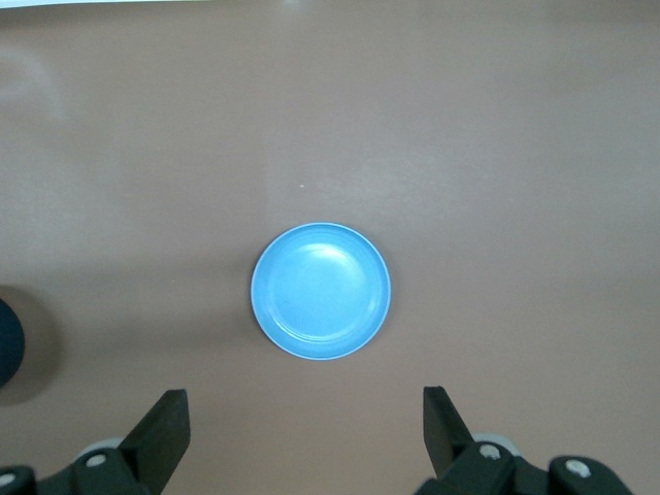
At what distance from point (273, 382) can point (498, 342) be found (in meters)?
0.347

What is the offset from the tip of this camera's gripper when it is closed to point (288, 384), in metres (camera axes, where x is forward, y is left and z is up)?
(0.432, 0.056, -0.142)

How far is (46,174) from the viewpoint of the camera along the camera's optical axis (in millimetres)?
555

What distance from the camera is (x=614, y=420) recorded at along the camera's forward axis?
0.630m

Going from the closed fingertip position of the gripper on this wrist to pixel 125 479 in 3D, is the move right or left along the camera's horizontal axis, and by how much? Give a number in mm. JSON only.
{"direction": "left", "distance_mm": 37}

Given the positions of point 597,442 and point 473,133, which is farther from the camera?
point 597,442

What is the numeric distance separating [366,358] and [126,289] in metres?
0.366

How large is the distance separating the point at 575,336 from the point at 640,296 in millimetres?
120

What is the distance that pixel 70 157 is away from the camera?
556 millimetres

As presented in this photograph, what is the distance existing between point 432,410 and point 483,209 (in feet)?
1.677

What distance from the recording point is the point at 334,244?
582 millimetres

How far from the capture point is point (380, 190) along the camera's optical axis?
0.583 metres

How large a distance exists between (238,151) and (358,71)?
206mm

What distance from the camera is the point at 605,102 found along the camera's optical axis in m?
0.594

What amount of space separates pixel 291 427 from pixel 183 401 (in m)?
0.503

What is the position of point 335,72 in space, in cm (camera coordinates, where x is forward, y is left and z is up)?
(56.8, -0.4, 25.2)

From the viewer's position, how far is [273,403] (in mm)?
597

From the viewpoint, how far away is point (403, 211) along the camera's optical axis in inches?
23.14

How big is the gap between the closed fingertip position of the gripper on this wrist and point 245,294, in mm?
435

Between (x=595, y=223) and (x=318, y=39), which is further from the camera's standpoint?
(x=595, y=223)

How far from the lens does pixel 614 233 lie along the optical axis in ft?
1.995

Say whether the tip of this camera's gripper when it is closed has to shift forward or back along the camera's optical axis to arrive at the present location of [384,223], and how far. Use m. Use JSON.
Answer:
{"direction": "forward", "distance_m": 0.423}

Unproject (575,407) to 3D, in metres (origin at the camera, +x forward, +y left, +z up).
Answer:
(0.625, -0.385, -0.251)

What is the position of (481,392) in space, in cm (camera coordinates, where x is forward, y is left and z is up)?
(61.4, -23.0, -22.2)
